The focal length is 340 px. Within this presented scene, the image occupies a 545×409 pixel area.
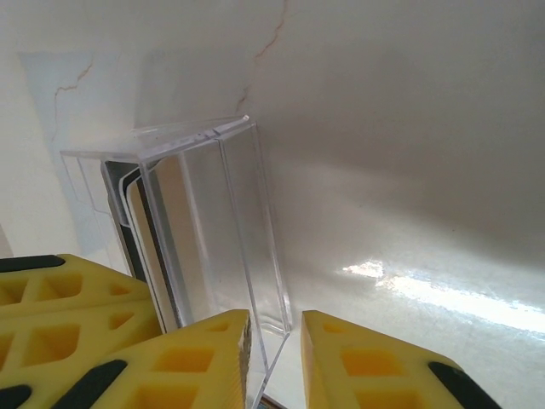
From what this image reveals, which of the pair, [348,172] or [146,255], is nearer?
[146,255]

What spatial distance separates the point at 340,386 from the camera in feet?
0.187

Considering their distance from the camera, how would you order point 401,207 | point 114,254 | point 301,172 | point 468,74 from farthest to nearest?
point 114,254 → point 301,172 → point 401,207 → point 468,74

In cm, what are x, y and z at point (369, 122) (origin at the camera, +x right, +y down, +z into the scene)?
(3.0, -2.5, 10.3)

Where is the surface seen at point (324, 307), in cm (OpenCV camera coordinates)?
(2.3, 4.4, 14.2)

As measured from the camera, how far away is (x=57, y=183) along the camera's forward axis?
31.0cm

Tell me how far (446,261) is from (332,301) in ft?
0.167

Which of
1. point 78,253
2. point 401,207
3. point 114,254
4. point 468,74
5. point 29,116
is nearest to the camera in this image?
point 468,74

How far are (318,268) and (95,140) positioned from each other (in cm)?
18.0

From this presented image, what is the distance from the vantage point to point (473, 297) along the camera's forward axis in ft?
0.330

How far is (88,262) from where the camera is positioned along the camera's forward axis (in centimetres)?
10.1

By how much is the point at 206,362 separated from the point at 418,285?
0.247ft

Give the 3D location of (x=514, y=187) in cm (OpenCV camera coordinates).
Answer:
(6.2, -0.4, 8.5)

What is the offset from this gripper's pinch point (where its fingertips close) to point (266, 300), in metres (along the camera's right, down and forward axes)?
(-0.004, 0.010, 0.057)

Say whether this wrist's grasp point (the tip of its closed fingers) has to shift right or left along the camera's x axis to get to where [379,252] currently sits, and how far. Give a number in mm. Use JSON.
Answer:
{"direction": "right", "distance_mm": 36}

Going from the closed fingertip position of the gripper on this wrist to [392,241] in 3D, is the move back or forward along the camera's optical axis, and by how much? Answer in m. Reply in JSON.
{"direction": "forward", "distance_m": 0.018}

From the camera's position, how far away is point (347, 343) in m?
0.071

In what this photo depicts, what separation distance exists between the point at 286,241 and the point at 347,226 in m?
0.031

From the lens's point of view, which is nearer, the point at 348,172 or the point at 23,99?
the point at 348,172

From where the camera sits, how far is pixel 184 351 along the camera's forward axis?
7.1 centimetres

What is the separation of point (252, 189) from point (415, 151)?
0.204ft

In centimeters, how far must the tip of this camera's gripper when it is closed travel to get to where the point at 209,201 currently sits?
4.3

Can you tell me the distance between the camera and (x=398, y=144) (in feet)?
0.327

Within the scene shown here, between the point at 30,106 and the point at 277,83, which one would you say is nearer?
the point at 277,83

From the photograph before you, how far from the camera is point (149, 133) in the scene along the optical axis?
0.171 metres

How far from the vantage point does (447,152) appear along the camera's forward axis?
9.2 centimetres

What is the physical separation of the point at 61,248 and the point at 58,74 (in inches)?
8.69
